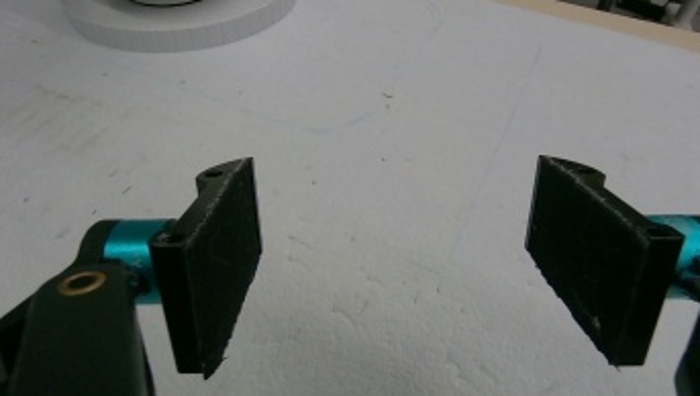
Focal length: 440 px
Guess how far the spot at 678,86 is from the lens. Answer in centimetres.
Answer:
I'd say 26.7 cm.
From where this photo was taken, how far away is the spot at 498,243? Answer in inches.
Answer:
The depth is 7.4 in.
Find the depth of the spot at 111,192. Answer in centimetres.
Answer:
Somewhere near 20.5 cm.
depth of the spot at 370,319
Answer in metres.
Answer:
0.163 m, roughly.
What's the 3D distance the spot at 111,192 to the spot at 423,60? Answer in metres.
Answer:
About 0.195 m, straight-line.
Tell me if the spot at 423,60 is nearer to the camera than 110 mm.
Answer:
no
